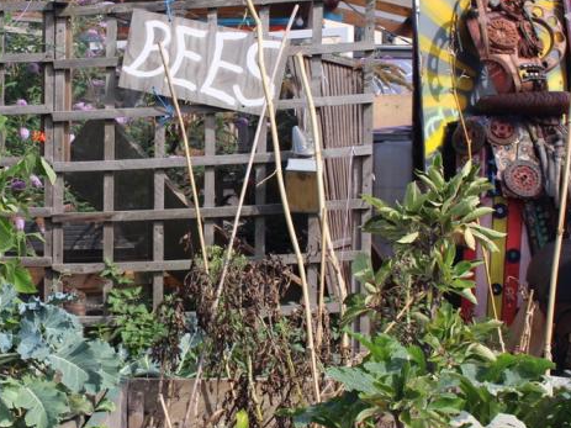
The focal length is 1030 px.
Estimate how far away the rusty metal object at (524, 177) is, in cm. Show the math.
Endpoints: (500, 180), (543, 181)
True span: about 23.1 cm
Apparent span = sqrt((543 - 500)^2 + (181 - 180)^2) = 43 px
Distance = focal length * true span / apparent span = 1030 * 23.1 / 43 = 553.3 cm
